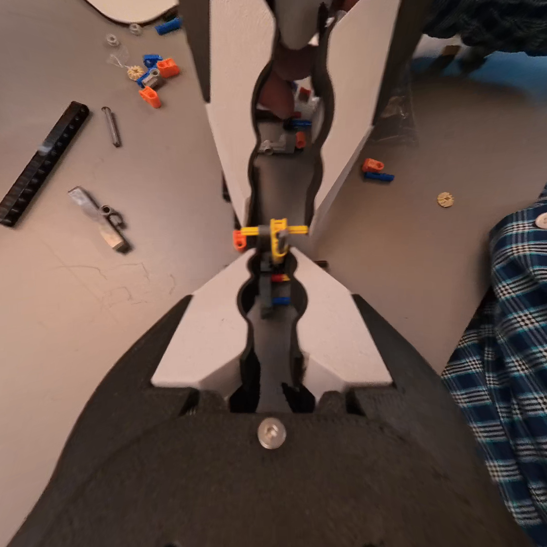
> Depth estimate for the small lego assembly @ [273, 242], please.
Depth: 0.124 m.
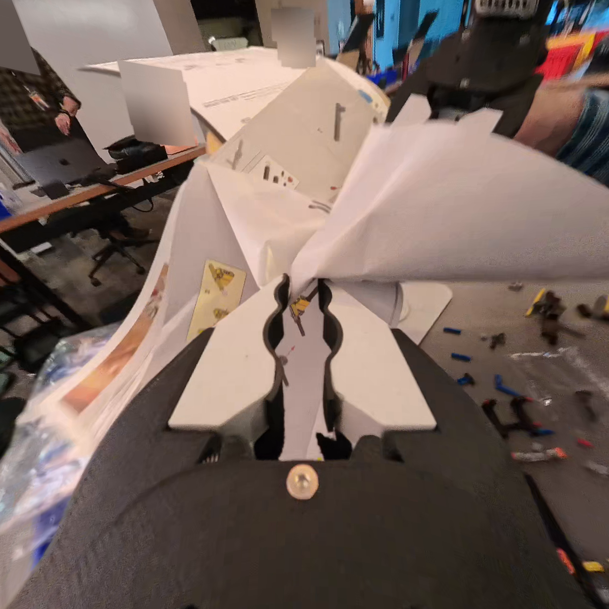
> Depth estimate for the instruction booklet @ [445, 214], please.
Depth: 0.105 m.
